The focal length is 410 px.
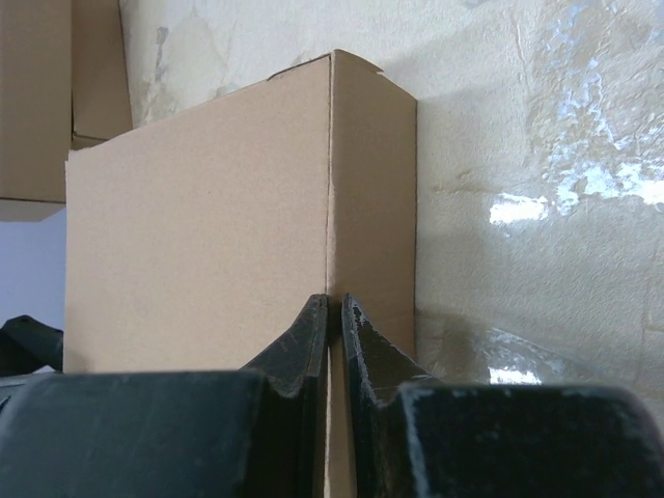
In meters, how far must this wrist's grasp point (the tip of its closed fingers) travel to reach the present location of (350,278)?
0.011

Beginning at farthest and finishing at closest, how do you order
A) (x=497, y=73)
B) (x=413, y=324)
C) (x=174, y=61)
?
(x=174, y=61) > (x=413, y=324) > (x=497, y=73)

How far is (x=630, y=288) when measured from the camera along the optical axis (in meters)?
0.134

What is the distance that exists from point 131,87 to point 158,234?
359mm

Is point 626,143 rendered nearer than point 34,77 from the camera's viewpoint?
Yes

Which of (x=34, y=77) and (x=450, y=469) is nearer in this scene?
(x=450, y=469)

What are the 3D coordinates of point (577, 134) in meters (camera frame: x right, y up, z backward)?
(0.085, 0.043, -0.145)

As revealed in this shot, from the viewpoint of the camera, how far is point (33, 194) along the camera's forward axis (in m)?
0.403

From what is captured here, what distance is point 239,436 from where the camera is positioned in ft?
0.102

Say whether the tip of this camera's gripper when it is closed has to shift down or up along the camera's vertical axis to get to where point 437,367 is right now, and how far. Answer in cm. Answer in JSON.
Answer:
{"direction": "down", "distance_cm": 3.3}

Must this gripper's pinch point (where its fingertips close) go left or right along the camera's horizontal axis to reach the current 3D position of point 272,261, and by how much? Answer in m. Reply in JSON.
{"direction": "left", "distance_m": 0.026}

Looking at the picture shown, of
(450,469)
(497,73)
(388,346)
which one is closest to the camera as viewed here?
(450,469)

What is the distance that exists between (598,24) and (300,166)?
0.116 meters

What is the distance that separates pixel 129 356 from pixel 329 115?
193 millimetres

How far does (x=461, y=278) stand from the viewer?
0.177 meters

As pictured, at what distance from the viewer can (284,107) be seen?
16.0 centimetres

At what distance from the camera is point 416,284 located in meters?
0.194

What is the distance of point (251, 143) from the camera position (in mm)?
171

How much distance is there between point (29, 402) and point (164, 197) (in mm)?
198

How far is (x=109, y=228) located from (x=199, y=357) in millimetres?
116

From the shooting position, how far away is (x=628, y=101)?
13.4cm

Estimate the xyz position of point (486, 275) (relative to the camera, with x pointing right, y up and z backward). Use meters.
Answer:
(0.061, -0.008, -0.169)

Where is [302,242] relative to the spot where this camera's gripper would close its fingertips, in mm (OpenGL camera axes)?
(-13, 23, -6)

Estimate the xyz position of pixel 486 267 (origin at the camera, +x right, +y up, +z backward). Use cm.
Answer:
(6.1, -0.5, -16.9)

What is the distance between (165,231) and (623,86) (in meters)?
0.208

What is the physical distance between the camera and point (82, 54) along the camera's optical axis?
456mm
